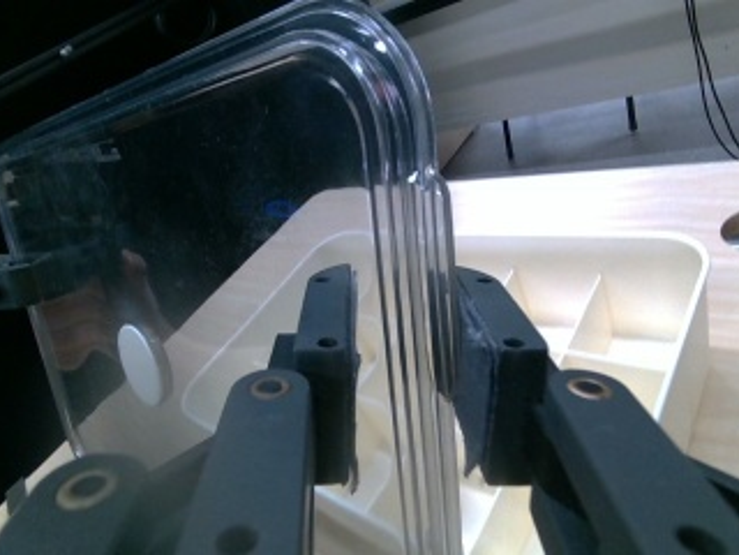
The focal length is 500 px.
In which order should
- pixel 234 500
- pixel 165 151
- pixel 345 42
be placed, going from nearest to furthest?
pixel 234 500 < pixel 345 42 < pixel 165 151

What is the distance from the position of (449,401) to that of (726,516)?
4.7 centimetres

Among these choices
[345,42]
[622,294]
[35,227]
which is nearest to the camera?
[345,42]

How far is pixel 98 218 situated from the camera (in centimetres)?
22.4

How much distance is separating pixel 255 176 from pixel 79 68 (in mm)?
1343

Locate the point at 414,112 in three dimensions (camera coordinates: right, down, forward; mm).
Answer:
(8, -29, 88)

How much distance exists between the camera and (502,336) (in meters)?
0.078

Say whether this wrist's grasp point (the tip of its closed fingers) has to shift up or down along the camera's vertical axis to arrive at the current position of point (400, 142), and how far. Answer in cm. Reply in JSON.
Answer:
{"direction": "up", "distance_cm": 3.0}

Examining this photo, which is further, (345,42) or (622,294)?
(622,294)

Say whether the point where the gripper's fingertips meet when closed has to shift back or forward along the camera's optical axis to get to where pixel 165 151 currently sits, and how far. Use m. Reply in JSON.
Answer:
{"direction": "forward", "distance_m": 0.068}

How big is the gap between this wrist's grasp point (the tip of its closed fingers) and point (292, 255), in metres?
0.058

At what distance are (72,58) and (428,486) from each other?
141.3cm

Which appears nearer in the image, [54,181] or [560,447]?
[560,447]

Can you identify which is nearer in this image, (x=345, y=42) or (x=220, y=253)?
(x=345, y=42)

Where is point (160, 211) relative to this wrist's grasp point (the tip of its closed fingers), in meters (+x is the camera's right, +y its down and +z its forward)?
(-0.088, -0.032, 0.082)

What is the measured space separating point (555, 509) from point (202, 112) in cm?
14.7

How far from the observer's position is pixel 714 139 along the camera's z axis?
4.713 feet

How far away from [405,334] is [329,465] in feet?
0.089

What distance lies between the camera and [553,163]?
5.716 ft

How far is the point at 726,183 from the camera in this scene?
386 mm

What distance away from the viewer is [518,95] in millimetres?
1536

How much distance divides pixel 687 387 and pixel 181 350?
0.751 feet

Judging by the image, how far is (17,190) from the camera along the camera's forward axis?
0.902ft

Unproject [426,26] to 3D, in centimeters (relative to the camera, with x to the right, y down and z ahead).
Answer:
(16.9, -75.5, 151.1)

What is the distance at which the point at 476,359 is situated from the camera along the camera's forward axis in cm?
8.1

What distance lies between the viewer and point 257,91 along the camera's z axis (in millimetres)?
127

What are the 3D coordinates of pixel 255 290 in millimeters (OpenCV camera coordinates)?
(-40, 4, 175)
